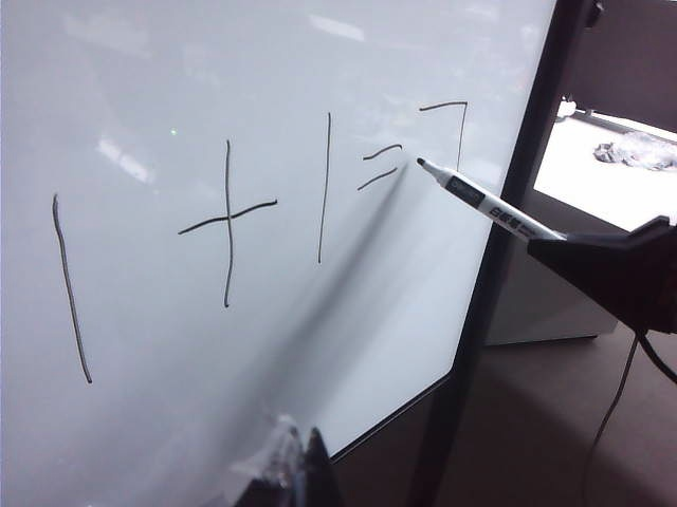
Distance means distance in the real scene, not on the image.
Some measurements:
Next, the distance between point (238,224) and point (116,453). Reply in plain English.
Point (238,224) and point (116,453) are 16.1cm apart.
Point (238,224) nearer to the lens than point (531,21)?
yep
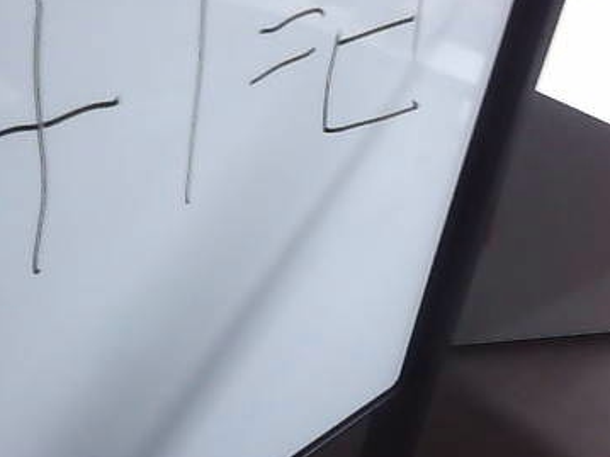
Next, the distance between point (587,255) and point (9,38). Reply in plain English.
Point (587,255) and point (9,38) are 156.4cm apart.
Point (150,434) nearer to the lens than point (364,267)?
yep
